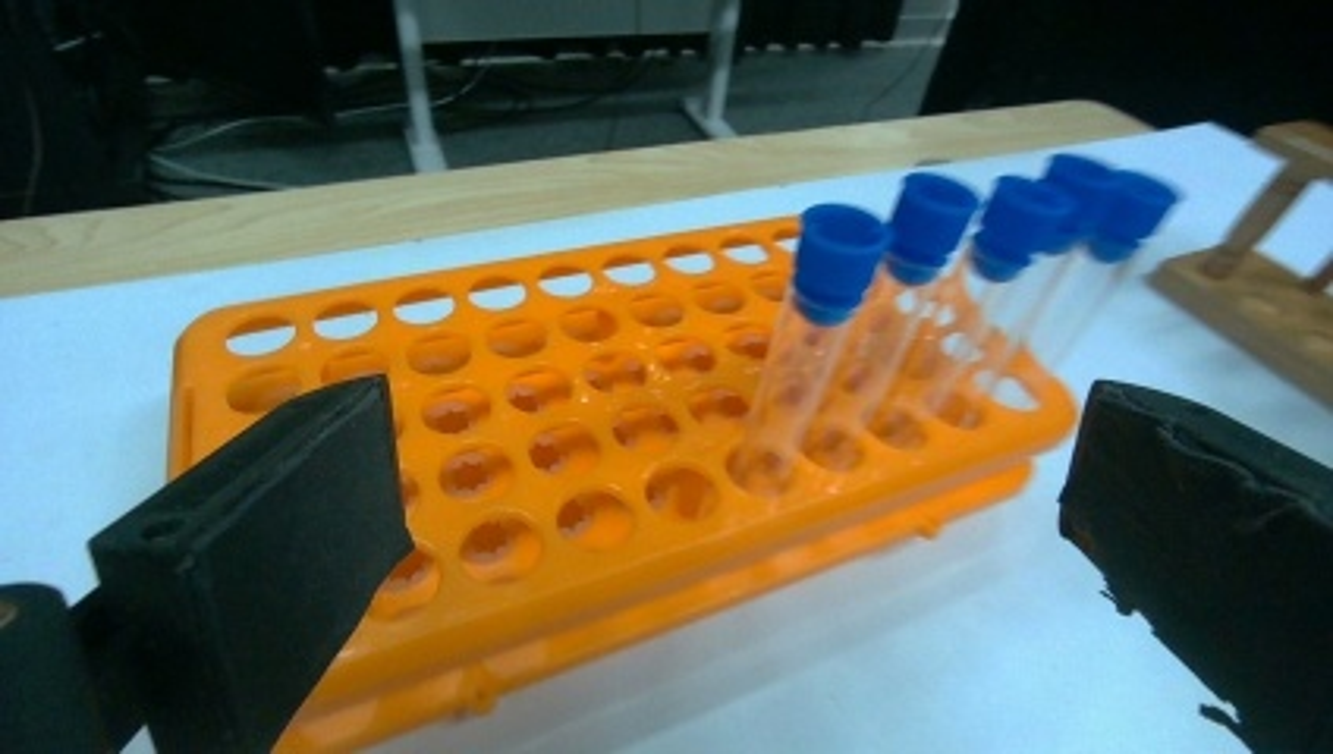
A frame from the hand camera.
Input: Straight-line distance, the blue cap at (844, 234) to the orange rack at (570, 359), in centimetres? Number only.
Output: 9.2
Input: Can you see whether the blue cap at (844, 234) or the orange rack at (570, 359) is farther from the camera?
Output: orange rack
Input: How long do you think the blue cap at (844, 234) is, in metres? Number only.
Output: 0.022
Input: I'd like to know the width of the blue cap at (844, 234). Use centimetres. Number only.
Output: 1.4
